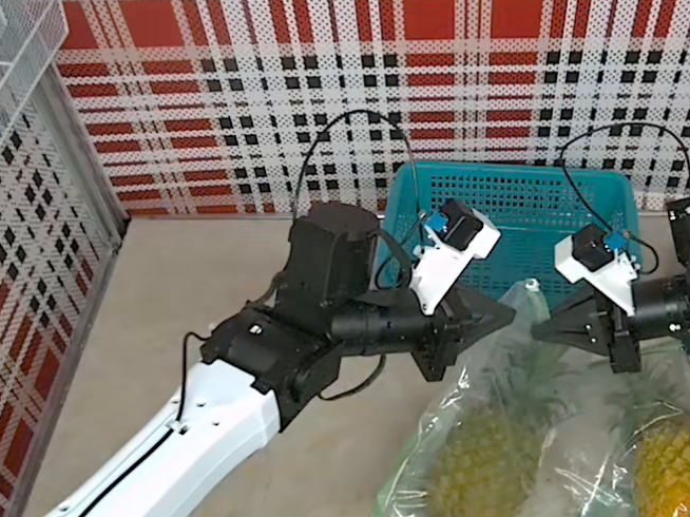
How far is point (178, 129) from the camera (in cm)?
114.6
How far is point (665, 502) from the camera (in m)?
0.84
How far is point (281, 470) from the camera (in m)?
0.95
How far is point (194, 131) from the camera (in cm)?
114.9
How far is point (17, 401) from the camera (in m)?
1.01
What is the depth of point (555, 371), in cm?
84.0
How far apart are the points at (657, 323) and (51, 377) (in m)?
0.86
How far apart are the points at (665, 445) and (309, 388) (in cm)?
47.7
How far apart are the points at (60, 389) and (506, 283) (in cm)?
72.9
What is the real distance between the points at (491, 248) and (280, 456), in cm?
47.0
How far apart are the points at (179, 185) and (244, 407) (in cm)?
80.8
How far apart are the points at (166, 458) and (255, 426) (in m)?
0.07
